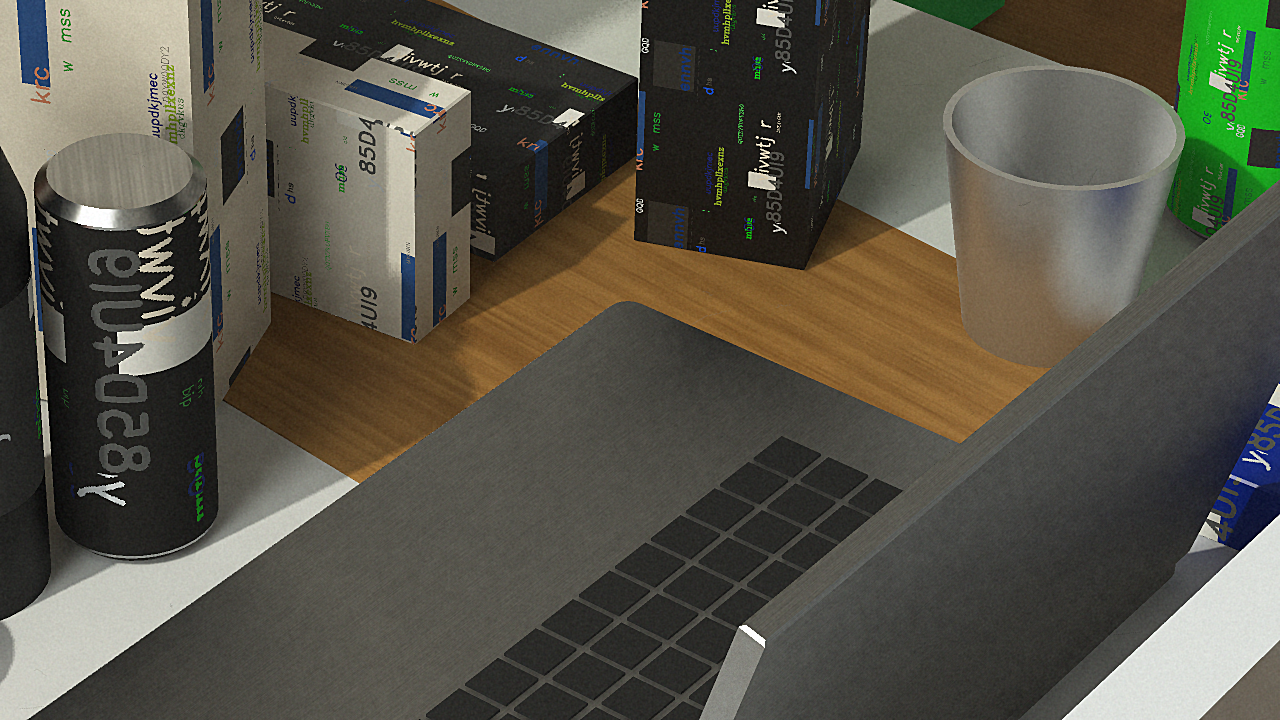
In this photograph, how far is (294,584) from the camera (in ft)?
4.17

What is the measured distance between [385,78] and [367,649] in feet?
0.77

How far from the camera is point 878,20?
5.263 feet

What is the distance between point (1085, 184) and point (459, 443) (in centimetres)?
25.4

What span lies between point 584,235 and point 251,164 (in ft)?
0.51

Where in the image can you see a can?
(128, 344)

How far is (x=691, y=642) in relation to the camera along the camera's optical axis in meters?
1.25

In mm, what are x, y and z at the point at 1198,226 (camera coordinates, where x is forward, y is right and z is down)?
(1470, 204, -49)

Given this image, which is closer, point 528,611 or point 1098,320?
point 528,611

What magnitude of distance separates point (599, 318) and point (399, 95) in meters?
0.10

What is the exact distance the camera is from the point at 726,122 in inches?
56.06

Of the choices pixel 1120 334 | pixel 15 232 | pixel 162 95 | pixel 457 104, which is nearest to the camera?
pixel 1120 334

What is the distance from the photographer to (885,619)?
40.11 inches

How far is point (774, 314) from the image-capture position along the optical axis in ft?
4.68

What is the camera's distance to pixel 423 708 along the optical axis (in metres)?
1.22

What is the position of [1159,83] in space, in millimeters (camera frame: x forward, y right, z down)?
(2871, 371, -197)

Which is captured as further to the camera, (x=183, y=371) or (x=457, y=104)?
(x=457, y=104)

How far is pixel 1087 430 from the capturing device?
107.3cm
